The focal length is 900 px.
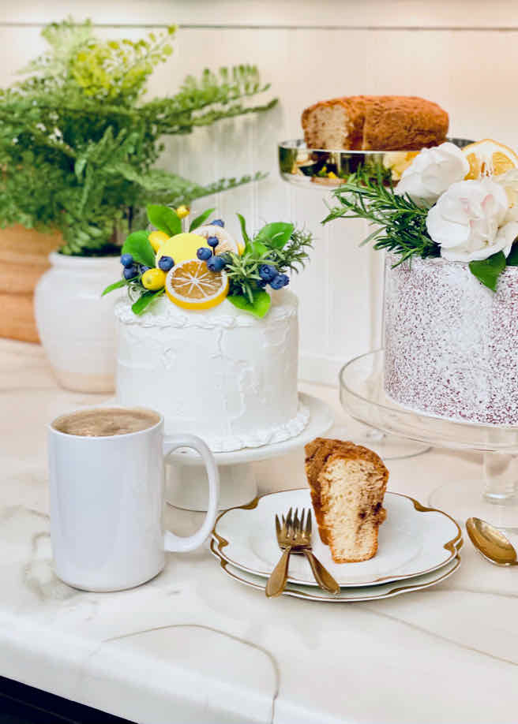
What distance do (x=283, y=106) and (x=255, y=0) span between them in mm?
159

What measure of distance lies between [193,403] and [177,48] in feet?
2.49

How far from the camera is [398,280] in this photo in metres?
0.86

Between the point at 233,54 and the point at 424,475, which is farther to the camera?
the point at 233,54

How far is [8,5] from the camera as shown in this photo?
158 cm

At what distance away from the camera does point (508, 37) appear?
1.13 meters

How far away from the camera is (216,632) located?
0.73m

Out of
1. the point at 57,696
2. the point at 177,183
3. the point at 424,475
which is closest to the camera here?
the point at 57,696

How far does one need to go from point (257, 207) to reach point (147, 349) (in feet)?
1.94

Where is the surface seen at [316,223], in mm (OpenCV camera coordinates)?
(88, -213, 1390)

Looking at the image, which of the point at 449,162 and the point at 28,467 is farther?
the point at 28,467

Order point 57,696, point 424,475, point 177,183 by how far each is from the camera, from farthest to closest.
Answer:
point 177,183, point 424,475, point 57,696

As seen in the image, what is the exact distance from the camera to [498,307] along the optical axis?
2.58ft

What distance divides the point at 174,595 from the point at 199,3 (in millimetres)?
972

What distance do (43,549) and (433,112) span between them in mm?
642

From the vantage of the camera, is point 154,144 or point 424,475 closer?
point 424,475

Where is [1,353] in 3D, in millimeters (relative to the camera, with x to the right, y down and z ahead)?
(-459, -15, 1608)

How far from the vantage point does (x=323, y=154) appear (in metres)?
1.03

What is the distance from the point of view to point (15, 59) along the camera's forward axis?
63.1 inches

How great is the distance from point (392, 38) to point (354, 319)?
16.3 inches

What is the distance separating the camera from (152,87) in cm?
148

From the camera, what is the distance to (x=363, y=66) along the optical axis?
1271mm

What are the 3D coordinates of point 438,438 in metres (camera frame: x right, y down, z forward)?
(0.16, 0.07, 0.82)
